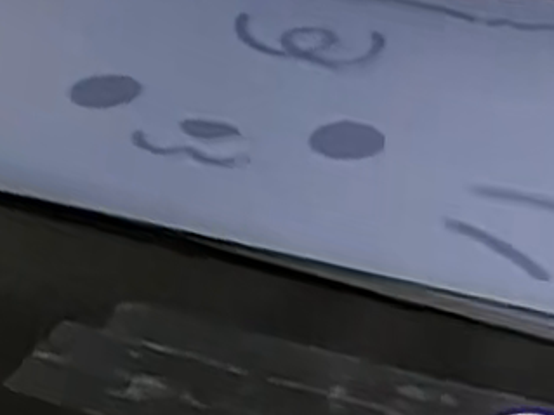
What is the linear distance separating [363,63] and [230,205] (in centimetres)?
32.7

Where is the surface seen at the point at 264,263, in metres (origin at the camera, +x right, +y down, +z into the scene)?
(-0.010, 0.046, 0.970)

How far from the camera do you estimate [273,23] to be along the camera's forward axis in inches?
54.96

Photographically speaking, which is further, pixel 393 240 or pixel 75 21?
pixel 75 21

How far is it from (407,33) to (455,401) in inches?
20.88

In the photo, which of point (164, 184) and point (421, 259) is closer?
point (421, 259)

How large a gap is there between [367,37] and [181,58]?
240 millimetres

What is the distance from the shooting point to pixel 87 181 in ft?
3.572

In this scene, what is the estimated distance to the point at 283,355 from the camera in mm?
831

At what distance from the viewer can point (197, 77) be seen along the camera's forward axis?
1400 millimetres

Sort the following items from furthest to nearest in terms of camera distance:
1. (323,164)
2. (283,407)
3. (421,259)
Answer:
(323,164) > (421,259) > (283,407)

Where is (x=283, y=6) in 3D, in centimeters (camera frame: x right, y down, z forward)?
(0.9, -23.8, 140.4)

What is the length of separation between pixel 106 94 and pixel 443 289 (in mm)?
451

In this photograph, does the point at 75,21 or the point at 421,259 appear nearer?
the point at 421,259

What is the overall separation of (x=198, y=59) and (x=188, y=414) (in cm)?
69.9

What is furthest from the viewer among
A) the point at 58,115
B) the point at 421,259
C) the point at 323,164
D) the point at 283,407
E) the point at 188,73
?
the point at 188,73

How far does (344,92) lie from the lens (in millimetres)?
1190

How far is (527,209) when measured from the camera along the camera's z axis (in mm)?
988

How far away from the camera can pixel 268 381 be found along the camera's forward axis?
0.812 metres

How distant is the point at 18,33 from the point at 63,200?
0.441 metres

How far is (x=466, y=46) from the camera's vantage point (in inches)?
45.38

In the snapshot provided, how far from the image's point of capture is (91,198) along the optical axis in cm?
106.8

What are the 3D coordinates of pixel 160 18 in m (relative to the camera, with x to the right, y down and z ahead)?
(-0.139, -0.227, 1.442)
